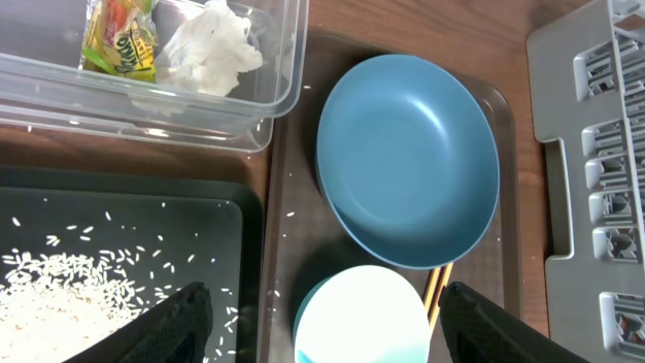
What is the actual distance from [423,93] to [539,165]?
216 millimetres

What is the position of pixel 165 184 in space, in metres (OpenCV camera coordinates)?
(-0.119, 0.002, 0.253)

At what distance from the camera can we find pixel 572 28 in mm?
419

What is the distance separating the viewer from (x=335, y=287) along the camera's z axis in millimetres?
297

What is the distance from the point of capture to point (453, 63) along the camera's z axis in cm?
41.6

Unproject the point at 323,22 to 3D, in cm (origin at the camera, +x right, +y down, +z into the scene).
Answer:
(0.1, -16.9, 35.4)

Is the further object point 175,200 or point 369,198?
point 369,198

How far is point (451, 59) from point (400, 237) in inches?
9.41

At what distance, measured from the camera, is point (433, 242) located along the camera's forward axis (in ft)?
1.08

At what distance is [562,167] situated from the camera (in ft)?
1.36

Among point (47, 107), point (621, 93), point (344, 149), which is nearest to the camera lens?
point (47, 107)

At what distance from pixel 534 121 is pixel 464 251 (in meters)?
0.26

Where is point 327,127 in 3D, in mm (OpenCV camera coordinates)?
(4, -50, 311)

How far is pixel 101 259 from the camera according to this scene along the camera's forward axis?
0.25m

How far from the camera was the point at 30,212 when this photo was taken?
0.23 meters

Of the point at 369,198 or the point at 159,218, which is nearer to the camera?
the point at 159,218

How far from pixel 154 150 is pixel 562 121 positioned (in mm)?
467

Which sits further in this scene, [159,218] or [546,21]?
[546,21]

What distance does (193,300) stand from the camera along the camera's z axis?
0.290 ft

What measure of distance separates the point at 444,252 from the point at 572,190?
0.21 m

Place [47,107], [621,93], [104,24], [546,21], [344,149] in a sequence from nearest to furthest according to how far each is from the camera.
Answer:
[104,24] → [47,107] → [344,149] → [621,93] → [546,21]

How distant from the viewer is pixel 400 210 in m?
0.35

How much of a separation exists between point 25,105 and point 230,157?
0.486 feet
